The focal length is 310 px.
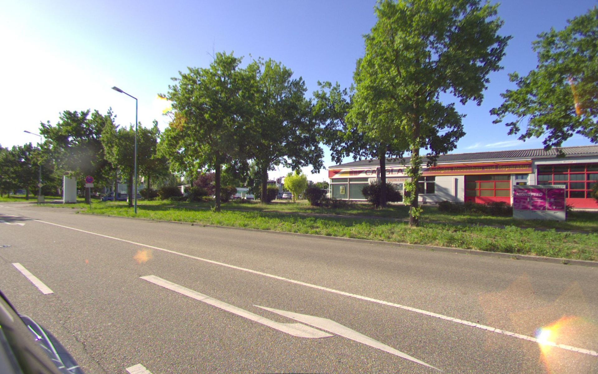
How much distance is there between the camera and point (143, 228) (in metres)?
14.7

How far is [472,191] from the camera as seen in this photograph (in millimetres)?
28124

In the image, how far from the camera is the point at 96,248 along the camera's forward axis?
8788 millimetres

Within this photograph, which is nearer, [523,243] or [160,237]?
[523,243]

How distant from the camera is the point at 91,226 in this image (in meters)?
15.5

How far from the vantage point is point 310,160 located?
2620cm

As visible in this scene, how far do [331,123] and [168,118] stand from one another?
11899mm

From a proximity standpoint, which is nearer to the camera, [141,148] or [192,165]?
[192,165]

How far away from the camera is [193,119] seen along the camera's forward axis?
1696cm

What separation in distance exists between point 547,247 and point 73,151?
3771 cm

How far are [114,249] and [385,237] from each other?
8.34 metres

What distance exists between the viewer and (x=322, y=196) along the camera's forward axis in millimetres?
26332

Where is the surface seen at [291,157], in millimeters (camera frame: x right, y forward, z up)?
(-200, 25287, 2280)

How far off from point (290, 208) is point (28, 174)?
5600 centimetres

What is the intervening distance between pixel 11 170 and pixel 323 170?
191 feet

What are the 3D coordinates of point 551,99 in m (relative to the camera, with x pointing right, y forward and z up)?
(11.93, 14.40, 3.90)

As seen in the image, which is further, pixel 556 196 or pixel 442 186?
pixel 442 186

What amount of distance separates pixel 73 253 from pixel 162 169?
39.4 meters

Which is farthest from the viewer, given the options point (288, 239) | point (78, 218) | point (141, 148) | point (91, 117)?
point (91, 117)

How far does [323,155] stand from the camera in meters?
28.8

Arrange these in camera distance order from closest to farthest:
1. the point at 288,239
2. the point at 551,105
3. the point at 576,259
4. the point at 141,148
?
the point at 576,259 → the point at 288,239 → the point at 551,105 → the point at 141,148

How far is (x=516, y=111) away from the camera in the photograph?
53.9 ft

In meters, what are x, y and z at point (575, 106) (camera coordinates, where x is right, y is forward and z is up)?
(14.69, 16.22, 4.05)
